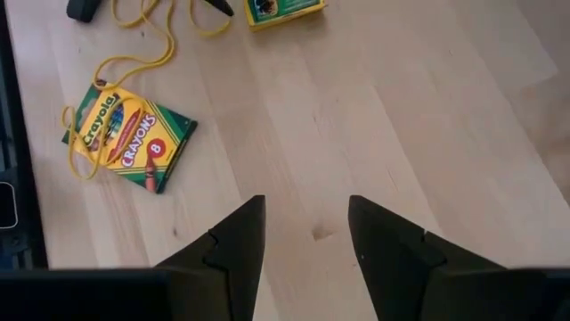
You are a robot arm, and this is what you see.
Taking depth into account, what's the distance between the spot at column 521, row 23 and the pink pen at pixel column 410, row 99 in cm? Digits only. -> not in frame
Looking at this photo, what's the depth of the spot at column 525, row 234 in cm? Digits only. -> 21.5
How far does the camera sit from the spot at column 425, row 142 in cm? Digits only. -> 23.7
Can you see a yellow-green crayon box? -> yes
